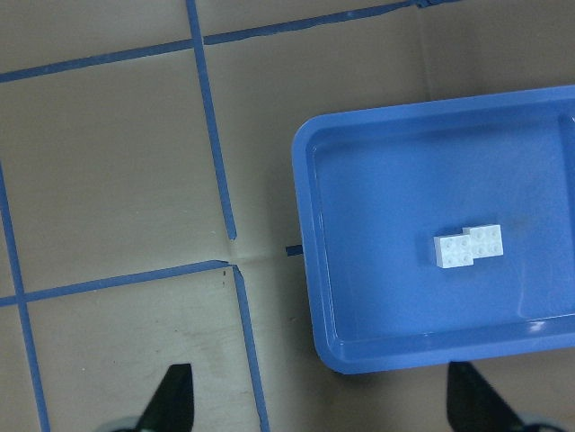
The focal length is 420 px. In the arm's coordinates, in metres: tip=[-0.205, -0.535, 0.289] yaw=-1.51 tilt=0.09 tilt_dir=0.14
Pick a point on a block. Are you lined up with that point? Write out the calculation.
Block: pixel (452, 247)
Spot straight below the gripper: (304, 269)
Error right in the picture: about 0.154 m
Error up in the picture: about 0.020 m
Picture right, in the arm's axes = (cos(yaw), sin(yaw)) = (cos(-1.51), sin(-1.51)) = (0.061, -0.998)
Picture up, in the arm's axes = (-sin(yaw), cos(yaw)) = (0.998, 0.061)
Move = error right * picture right + error up * picture up = 0.154 * (0.061, -0.998) + 0.020 * (0.998, 0.061) = (0.029, -0.152) m
New position = tip + move = (-0.205, -0.535) + (0.029, -0.152) = (-0.176, -0.687) m
Distance to move = sqrt(0.029^2 + (-0.152)^2) = 0.155 m
Lined up (within 0.02 m)? 0.155 >= 0.02, so no
